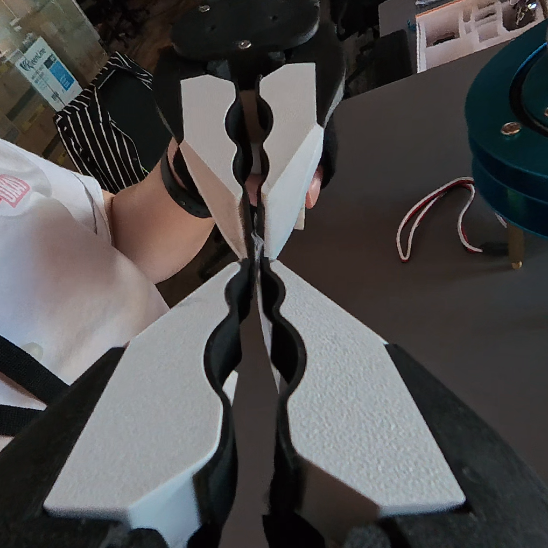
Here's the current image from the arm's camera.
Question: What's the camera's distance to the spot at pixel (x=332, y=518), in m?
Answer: Roughly 0.067 metres

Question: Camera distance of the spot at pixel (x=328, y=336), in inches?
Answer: Roughly 3.9 inches

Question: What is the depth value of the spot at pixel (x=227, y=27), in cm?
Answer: Roughly 21.8 centimetres

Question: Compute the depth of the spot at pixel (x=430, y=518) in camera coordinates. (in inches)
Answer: Roughly 2.4 inches

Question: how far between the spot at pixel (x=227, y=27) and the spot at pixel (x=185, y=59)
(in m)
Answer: Roughly 0.026 metres

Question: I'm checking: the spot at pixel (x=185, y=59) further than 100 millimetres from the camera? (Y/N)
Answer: Y

